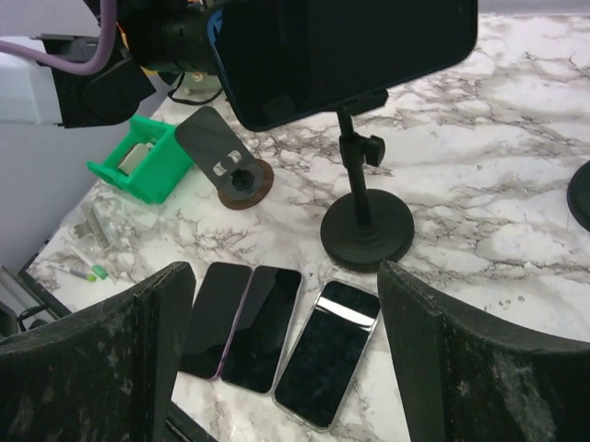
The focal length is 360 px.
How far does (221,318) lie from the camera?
0.45m

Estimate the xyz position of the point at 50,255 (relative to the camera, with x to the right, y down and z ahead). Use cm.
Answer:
(-45.1, 5.8, 65.1)

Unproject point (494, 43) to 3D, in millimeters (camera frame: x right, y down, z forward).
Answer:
(293, -268, 531)

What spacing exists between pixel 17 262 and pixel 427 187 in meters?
0.76

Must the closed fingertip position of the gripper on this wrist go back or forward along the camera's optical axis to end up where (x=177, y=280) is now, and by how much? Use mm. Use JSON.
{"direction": "back", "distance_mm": 20}

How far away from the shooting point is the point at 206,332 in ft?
1.48

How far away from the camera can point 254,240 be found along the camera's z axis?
50.5cm

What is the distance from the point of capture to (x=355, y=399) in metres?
0.36

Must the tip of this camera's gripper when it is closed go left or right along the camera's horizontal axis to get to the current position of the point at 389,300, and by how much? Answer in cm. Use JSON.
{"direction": "right", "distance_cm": 3.9}

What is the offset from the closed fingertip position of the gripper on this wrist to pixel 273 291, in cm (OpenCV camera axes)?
(-2.4, 6.4, 29.4)

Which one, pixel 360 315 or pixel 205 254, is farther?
pixel 205 254

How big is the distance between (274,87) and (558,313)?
332 millimetres

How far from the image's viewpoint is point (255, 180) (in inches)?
21.57

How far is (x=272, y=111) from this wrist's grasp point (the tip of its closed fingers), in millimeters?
110

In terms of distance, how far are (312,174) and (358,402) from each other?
30.4cm

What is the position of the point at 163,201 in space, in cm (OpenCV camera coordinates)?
(-22.8, -3.8, 61.3)

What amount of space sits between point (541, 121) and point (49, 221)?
0.85m

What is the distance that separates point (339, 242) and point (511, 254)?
0.18 m

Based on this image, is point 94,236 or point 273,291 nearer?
point 273,291

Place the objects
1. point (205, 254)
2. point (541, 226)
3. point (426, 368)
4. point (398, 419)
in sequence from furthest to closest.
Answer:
point (205, 254) > point (541, 226) > point (398, 419) > point (426, 368)

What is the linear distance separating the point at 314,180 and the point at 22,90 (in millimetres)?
344

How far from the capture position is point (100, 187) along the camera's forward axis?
701 millimetres

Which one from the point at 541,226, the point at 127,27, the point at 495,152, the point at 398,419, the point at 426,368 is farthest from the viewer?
the point at 495,152

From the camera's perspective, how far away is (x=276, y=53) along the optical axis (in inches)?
7.68

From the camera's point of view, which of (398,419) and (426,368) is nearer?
(426,368)

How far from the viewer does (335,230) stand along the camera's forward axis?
1.473 ft

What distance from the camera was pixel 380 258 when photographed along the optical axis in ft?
1.34
